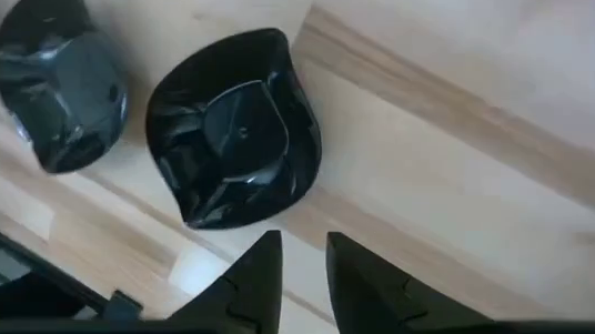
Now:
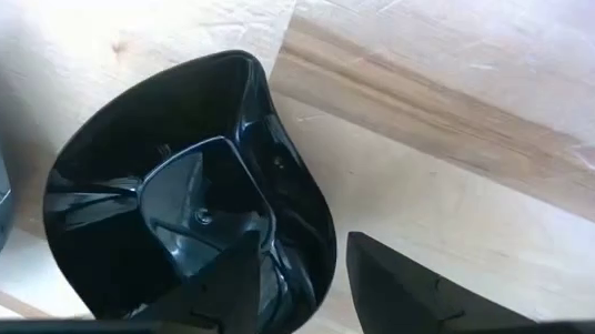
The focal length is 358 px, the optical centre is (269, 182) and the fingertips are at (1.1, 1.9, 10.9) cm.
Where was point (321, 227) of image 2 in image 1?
[315, 144]
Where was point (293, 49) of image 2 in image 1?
[311, 27]
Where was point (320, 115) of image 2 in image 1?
[323, 71]
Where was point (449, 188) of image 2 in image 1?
[400, 126]
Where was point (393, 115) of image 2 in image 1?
[369, 76]
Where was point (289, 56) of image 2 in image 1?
[307, 31]
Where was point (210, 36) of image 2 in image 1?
[259, 13]
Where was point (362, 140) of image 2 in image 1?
[348, 90]
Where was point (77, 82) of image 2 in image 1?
[168, 36]
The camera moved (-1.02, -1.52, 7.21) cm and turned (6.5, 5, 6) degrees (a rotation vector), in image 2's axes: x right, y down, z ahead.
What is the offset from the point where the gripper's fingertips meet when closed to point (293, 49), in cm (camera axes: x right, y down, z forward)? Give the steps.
In image 1: (311, 27)
Lens distortion: small
Without the rotation = (311, 27) rotated by (-6.5, -5, -6) degrees = (265, 72)
Parallax in x = 265 - 293 = -28 px
Pixels from centre = 265 - 269 = -4 px
Depth = (focal length * move right - pixels from centre * move ahead) / parallax = (358 * (-1.02) - (-4) * 7.21) / (-28) = (-365.16 - (-28.84)) / (-28) = -336.32 / (-28) = 12.0 cm
Right of the camera = (x - centre x) * depth / focal length = (293 - 269) * 12.0 / 358 = 0.8 cm
Down from the camera = (y - centre y) * depth / focal length = (49 - 182) * 12.0 / 358 = -4.5 cm
From the fingertips = (right, down, depth) - fingertips = (0.8, -4.5, 12.0) - (1.1, 1.9, 10.9) = (-0.3, -6.4, 1.1) cm
Would the fingertips close on that exact spot? no
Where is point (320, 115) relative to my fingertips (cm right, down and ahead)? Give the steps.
In image 1: (323, 71)
Lens distortion: small
Without the rotation = (323, 71) rotated by (-6.5, -5, -6) degrees = (281, 112)
Parallax in x = 281 - 320 = -39 px
Pixels from centre = 281 - 269 = 12 px
Depth = (focal length * move right - pixels from centre * move ahead) / parallax = (358 * (-1.02) - 12 * 7.21) / (-39) = (-365.16 - 86.52) / (-39) = -451.68 / (-39) = 11.6 cm
Right of the camera = (x - centre x) * depth / focal length = (320 - 269) * 11.6 / 358 = 1.7 cm
Down from the camera = (y - centre y) * depth / focal length = (115 - 182) * 11.6 / 358 = -2.2 cm
From the fingertips = (right, down, depth) - fingertips = (1.7, -2.2, 11.6) - (1.1, 1.9, 10.9) = (0.6, -4.1, 0.7) cm
Would the fingertips close on that exact spot? no
